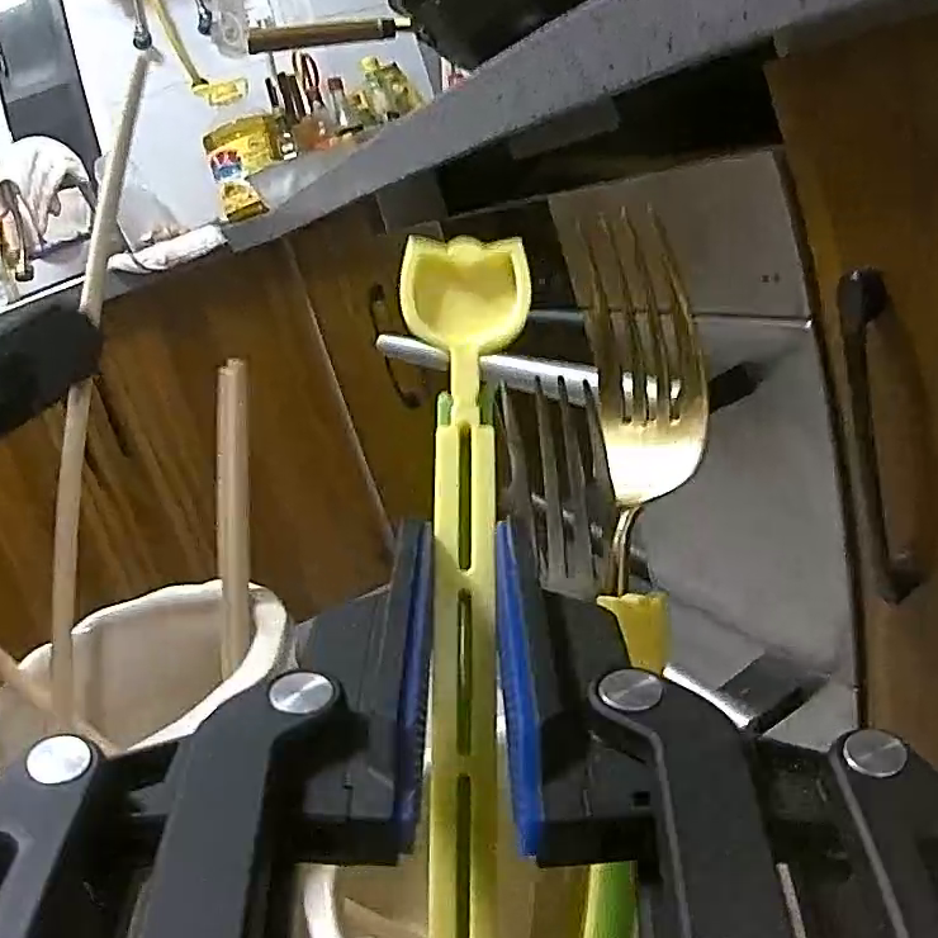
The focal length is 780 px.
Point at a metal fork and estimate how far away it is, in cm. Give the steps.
Location: (645, 350)
Opposite edges: (599, 404), (707, 392)
Size in pixels = √((707 − 599)² + (404 − 392)²) = 109 px
Actual size ≈ 2.3 cm
Distance from the camera = focal length × actual size / size in pixels = 780 × 2.3 / 109 = 16.5 cm
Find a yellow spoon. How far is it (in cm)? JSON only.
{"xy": [463, 293], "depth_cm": 15.0}
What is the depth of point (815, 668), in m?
0.398
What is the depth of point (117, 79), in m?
1.653
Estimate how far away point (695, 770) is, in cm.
6.6
